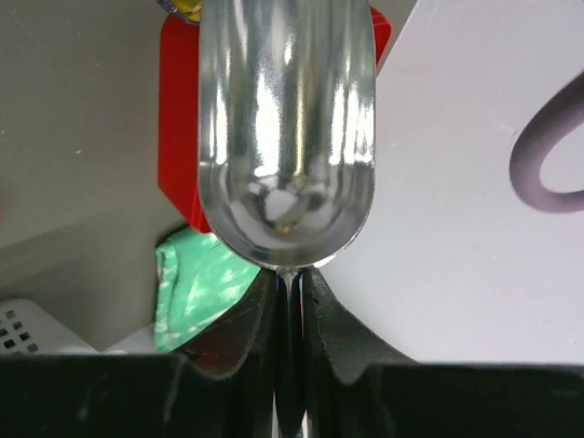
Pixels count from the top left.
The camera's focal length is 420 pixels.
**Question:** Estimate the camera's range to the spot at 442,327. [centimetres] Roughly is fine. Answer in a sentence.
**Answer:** In this image, the depth of the spot at 442,327 is roughly 61 cm.

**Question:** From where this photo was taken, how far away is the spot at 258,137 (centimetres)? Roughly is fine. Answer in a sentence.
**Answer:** The distance between the lens and the spot at 258,137 is 12 cm.

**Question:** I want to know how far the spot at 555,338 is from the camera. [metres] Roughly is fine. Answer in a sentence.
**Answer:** The estimated depth of the spot at 555,338 from the camera is 0.50 m.

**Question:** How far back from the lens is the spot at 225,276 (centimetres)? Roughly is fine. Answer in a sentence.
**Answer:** Along the camera's viewing axis, the spot at 225,276 is 58 cm out.

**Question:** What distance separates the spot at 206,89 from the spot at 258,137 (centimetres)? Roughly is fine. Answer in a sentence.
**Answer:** The estimated distance from the spot at 258,137 to the spot at 206,89 is 2 cm.

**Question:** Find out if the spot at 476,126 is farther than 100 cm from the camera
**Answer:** No

